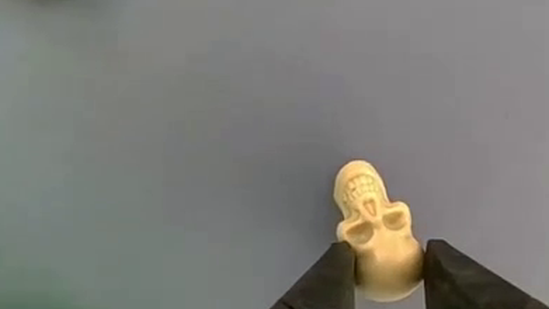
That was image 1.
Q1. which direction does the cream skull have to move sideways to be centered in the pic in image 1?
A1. Left.

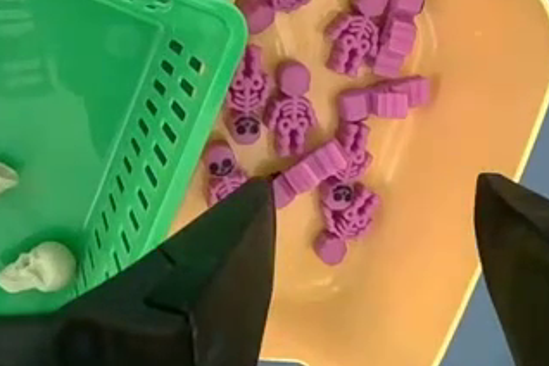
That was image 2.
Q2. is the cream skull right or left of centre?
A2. Left.

